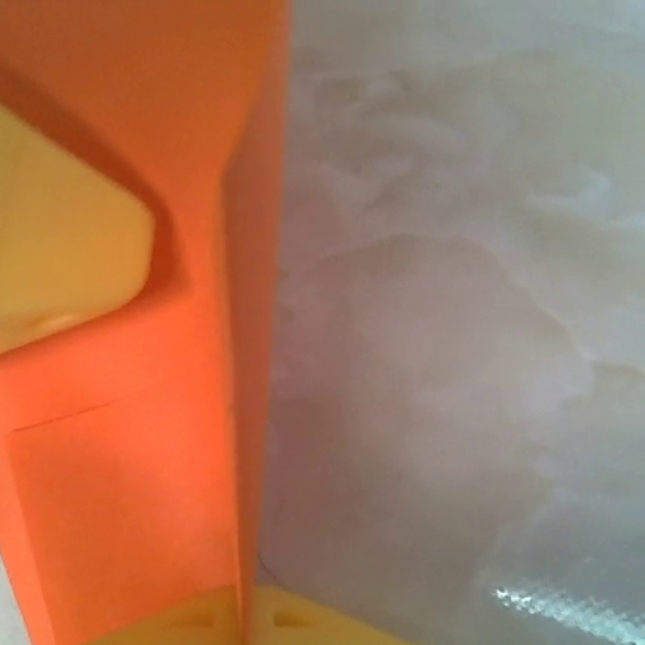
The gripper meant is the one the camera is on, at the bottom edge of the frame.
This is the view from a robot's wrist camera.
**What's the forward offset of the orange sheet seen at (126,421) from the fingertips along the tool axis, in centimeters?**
approx. 2.4cm

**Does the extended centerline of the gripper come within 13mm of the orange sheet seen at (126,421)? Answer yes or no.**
no

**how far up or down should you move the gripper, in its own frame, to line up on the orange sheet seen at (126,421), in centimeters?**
up by 2.1cm

